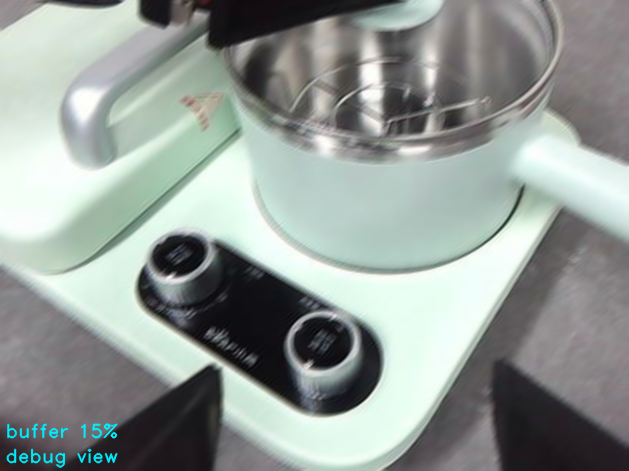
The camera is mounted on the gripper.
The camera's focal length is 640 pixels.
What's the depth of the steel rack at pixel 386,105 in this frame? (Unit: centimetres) 36.1 centimeters.
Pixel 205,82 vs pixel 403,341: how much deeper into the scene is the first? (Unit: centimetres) 7.2 centimeters.
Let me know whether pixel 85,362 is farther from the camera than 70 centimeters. No.
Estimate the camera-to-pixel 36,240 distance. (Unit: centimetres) 31.9 centimeters.
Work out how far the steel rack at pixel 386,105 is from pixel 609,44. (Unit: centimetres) 26.2 centimeters.
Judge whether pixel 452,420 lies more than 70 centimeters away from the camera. No.
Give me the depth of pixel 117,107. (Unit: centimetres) 34.0 centimeters.
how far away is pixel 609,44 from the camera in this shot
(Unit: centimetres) 51.0 centimeters.
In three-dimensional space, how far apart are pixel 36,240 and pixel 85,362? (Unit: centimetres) 8.5 centimeters.
